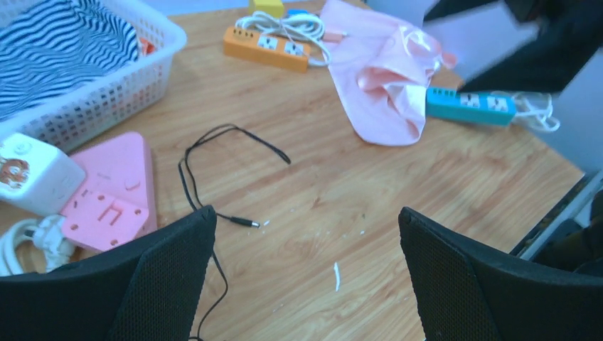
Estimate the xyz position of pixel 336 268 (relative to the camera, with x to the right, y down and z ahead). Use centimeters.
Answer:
(3.5, 11.4, 36.7)

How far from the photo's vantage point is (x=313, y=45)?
653mm

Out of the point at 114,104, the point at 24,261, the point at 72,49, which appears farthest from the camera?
the point at 72,49

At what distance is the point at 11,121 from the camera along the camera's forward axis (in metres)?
0.28

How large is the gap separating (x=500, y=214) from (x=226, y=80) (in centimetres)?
49.7

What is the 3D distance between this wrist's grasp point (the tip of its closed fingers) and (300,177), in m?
0.29

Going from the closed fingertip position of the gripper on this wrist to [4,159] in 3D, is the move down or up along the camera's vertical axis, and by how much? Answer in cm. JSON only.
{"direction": "up", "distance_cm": 3.1}

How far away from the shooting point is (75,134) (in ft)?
1.19

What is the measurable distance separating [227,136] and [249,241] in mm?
169

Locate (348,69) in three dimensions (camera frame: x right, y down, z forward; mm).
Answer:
(84, -211, 619)

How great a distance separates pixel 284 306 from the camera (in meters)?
0.33

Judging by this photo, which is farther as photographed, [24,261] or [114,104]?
[114,104]

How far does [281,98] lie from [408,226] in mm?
435

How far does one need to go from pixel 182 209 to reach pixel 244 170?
97 mm

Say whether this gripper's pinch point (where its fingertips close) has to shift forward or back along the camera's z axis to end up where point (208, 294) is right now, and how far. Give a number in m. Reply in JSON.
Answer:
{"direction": "forward", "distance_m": 0.172}

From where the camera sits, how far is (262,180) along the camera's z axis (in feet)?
1.38

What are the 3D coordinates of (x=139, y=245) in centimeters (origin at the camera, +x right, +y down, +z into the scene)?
(-5.2, 2.2, 9.4)

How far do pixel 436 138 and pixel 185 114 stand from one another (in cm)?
42.7

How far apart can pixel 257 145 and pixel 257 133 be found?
0.02m

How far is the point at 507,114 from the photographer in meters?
0.55

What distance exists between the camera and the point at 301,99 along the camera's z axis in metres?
0.54

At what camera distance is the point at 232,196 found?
1.302 ft

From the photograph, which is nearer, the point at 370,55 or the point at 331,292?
the point at 331,292

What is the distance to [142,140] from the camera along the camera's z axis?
0.36 meters

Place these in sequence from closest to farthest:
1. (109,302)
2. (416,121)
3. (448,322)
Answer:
(109,302) → (448,322) → (416,121)

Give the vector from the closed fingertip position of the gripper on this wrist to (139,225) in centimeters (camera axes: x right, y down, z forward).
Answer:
(-16.3, 3.2, 14.8)

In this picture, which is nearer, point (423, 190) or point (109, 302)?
point (109, 302)
